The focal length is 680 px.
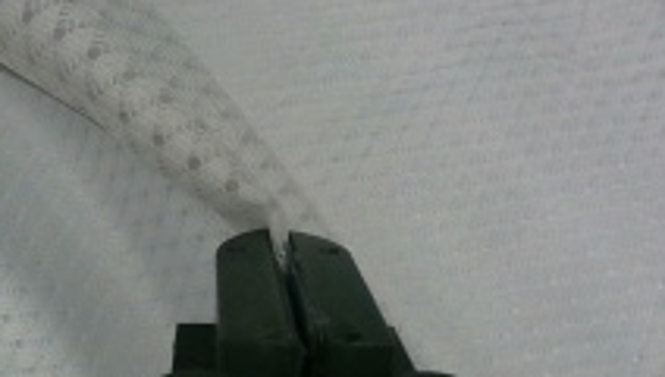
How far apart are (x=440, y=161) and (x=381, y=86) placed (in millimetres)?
26

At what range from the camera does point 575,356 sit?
0.18m

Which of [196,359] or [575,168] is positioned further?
[575,168]

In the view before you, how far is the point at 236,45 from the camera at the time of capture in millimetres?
185

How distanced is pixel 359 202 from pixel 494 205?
35 millimetres

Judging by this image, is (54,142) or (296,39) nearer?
(54,142)

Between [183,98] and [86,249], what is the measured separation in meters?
0.05

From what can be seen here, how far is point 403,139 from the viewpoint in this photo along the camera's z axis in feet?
0.61

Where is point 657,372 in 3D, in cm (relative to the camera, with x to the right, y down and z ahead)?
(7.9, 4.5, 17.8)

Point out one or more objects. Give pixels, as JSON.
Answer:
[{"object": "mesh", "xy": [26, 45]}]

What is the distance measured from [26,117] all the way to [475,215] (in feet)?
0.38

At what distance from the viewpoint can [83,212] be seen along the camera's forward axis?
15.7 cm

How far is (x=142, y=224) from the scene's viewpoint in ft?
0.52

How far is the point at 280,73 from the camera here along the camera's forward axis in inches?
7.29

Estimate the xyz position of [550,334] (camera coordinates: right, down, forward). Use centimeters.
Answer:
(5.3, 3.6, 17.6)

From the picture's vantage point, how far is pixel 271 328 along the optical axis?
80 mm

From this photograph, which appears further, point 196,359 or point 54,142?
point 54,142

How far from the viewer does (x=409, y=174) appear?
0.18m
